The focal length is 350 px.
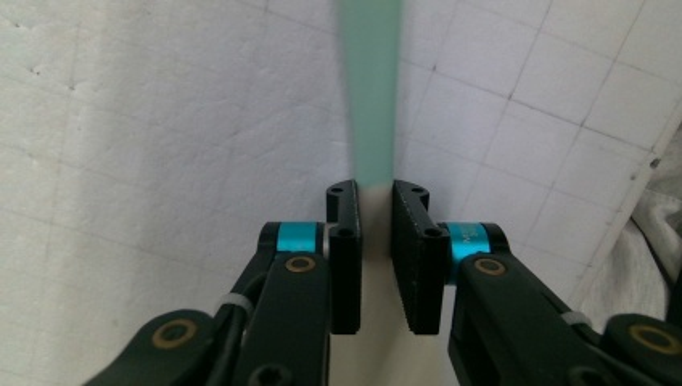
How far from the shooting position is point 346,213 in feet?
0.256

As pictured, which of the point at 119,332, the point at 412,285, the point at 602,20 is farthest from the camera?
the point at 119,332

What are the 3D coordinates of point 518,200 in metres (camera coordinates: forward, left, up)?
(0.108, -0.055, -0.002)

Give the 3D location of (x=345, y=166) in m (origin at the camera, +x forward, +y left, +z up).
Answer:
(0.103, -0.001, 0.008)

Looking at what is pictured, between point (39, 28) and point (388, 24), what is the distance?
0.095 m

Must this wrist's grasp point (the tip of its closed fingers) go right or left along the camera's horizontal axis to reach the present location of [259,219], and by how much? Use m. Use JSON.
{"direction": "left", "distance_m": 0.035}

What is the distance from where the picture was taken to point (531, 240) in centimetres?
11.2

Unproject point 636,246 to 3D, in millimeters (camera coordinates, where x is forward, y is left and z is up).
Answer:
(114, -97, -18)

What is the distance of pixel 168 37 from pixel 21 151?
57 mm

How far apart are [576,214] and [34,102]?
16.6cm

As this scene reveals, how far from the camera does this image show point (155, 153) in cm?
10.3

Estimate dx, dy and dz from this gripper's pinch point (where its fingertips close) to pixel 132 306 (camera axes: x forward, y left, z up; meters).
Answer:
(0.003, 0.079, -0.030)

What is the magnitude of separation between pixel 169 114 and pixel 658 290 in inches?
6.59

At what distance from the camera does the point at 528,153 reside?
10.5 cm

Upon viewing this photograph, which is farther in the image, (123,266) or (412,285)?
(123,266)

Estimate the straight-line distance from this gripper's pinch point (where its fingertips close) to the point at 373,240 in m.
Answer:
0.020

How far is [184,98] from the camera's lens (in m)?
0.100

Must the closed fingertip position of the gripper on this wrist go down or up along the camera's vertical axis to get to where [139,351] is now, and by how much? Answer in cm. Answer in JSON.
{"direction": "down", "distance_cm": 1.6}

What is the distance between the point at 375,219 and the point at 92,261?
93mm

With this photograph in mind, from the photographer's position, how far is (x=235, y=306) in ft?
0.211

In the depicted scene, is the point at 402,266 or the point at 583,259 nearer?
the point at 402,266

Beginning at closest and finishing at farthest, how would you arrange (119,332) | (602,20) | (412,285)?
(412,285) < (602,20) < (119,332)

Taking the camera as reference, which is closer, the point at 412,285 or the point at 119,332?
the point at 412,285

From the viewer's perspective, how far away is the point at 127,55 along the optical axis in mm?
96

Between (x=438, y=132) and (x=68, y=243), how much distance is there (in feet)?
0.396

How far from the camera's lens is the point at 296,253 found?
70 millimetres

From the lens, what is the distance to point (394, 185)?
3.66 inches
